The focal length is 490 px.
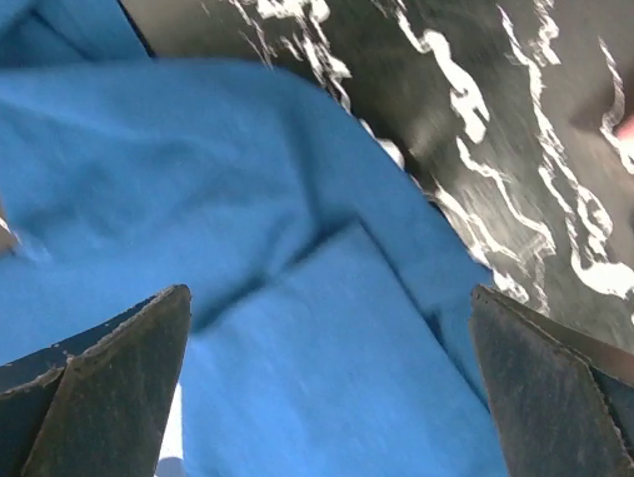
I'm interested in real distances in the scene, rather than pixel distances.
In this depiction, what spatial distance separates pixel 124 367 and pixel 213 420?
20.0 cm

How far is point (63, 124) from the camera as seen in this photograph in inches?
9.44

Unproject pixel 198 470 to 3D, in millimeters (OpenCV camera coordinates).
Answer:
(-72, 140, 299)

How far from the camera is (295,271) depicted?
0.806ft

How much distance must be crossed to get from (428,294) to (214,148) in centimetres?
12.9

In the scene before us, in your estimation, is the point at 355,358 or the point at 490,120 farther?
the point at 355,358

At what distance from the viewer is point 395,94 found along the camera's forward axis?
0.23 m

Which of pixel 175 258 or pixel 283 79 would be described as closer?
pixel 283 79

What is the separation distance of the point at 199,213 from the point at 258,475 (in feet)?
0.54

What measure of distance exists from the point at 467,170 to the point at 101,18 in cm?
19.1

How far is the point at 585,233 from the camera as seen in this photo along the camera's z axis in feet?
0.80

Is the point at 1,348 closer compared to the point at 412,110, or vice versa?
the point at 412,110

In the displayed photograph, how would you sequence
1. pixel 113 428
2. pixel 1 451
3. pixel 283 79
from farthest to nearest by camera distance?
pixel 283 79, pixel 113 428, pixel 1 451

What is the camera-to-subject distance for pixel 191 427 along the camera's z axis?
291mm

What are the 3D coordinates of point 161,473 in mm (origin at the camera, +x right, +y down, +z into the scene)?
(-101, 153, 321)

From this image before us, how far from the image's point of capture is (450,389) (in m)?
0.27

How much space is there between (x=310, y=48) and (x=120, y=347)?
0.17 metres

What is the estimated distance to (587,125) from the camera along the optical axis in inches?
8.95

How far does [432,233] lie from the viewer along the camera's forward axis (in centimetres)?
24.5

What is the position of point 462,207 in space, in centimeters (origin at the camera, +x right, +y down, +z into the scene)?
(7.4, -1.6, 24.6)

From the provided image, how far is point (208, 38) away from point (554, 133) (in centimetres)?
17.2

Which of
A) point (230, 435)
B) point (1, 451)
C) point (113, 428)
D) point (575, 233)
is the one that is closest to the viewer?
point (1, 451)

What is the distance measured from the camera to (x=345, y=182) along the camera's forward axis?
9.29 inches
